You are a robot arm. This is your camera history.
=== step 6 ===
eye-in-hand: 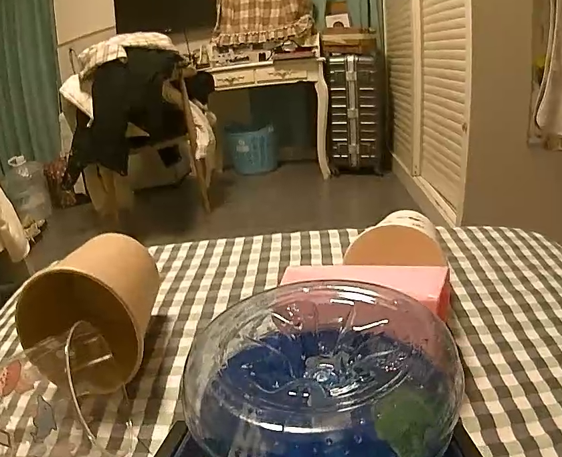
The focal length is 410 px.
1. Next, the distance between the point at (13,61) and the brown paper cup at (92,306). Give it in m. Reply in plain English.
Straight-line distance, the point at (13,61) to the brown paper cup at (92,306): 3.430 metres.
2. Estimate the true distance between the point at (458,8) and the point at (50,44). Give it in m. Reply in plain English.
The segment joining the point at (458,8) and the point at (50,44) has a length of 2.748 metres.
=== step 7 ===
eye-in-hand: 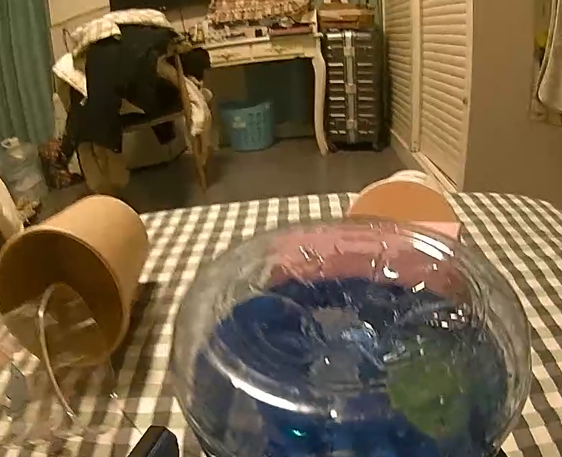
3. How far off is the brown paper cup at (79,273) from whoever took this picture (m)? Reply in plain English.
From the lens, the brown paper cup at (79,273) is about 0.219 metres away.
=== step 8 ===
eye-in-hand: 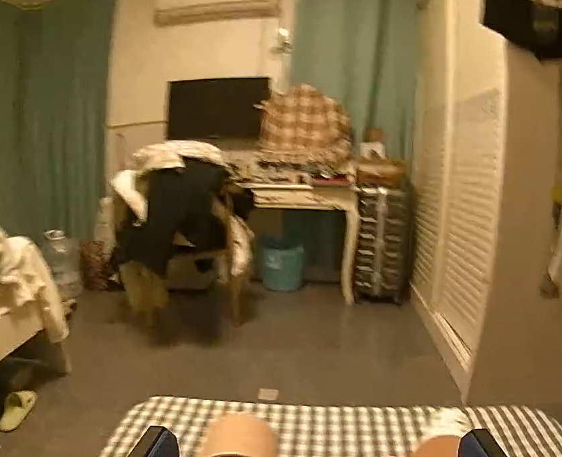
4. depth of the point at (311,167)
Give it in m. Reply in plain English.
By my estimate, the point at (311,167) is 2.519 metres from the camera.
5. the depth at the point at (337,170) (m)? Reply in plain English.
Relative to the camera, the point at (337,170) sits at a depth of 2.507 metres.
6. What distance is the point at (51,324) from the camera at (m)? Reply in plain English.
The photo places the point at (51,324) at a depth of 1.414 metres.
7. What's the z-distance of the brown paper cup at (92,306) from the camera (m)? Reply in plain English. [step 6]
The z-distance from the camera to the brown paper cup at (92,306) is 0.234 metres.
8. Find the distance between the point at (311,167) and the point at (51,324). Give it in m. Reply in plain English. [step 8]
A straight line from the point at (311,167) to the point at (51,324) would be 1.701 metres long.
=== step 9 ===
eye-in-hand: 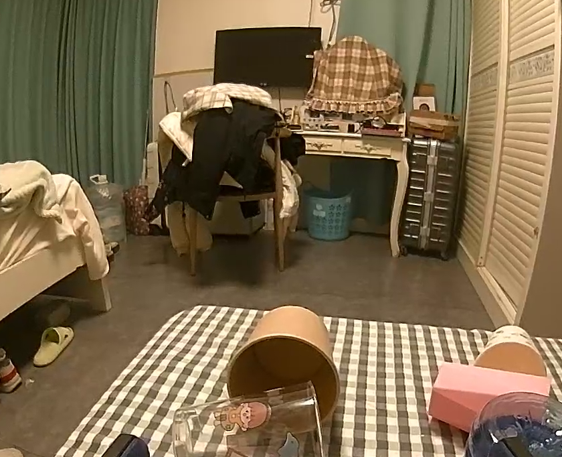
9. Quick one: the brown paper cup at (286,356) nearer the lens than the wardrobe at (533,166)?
Yes
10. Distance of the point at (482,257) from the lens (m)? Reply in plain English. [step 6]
The point at (482,257) sits 0.348 metres from the camera.
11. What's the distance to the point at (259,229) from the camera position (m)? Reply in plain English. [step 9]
The point at (259,229) lies at roughly 2.640 metres from the camera.
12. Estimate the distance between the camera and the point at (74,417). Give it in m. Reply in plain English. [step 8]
The distance between the lens and the point at (74,417) is 1.212 metres.
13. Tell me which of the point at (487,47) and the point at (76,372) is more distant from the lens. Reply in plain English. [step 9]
Of the pair the point at (487,47) and the point at (76,372), the one farther out is the point at (487,47).
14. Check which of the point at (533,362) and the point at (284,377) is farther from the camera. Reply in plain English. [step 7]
Between the point at (284,377) and the point at (533,362), the one that lies farther from the camera is the point at (533,362).
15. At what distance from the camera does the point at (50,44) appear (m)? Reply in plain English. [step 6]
By my estimate, the point at (50,44) is 2.548 metres from the camera.
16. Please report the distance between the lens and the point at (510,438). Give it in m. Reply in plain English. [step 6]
The distance from the camera to the point at (510,438) comes out to 0.169 metres.
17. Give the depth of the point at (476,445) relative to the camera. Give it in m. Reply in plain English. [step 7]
From the lens, the point at (476,445) is about 0.061 metres away.
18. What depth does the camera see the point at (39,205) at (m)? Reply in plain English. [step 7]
From where the picture was taken, the point at (39,205) is about 2.214 metres away.
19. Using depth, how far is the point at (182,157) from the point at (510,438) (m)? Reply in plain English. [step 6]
Measured in 3D, the distance from the point at (182,157) to the point at (510,438) is 2.401 metres.
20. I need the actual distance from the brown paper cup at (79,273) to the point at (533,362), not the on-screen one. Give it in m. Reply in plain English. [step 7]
Taking depth into account, the brown paper cup at (79,273) and the point at (533,362) are 0.261 metres apart.
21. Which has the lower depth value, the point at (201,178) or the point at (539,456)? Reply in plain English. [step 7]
Measured from the camera, the closer of the point at (201,178) and the point at (539,456) is the point at (539,456).
